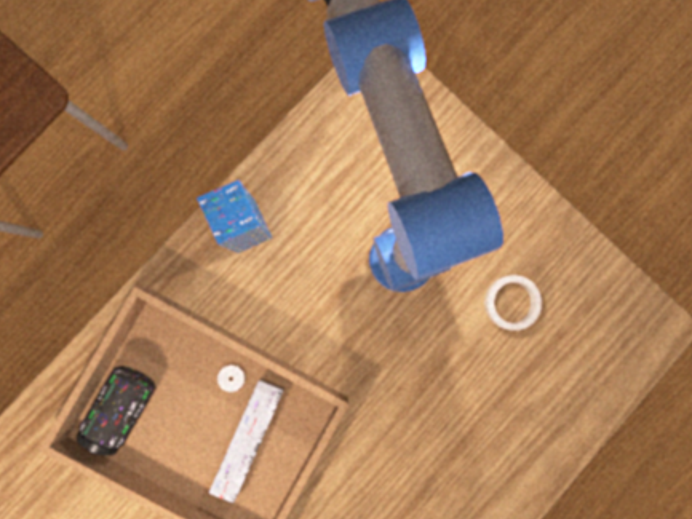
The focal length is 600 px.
d(the jar near (115, 411), the box near (246, 439)) = 21.4 centimetres
d(point (45, 345), point (138, 176)) = 60.1 centimetres
d(point (224, 441), point (115, 158)) = 121.6 centimetres
d(point (195, 241), point (123, 256)) = 96.1 centimetres
sensor-to-box near (246, 439) distance = 101.4 centimetres
lens-to-jar near (115, 411) distance = 97.6 centimetres
camera proximity point (195, 241) vs point (123, 256) = Point (195, 241)
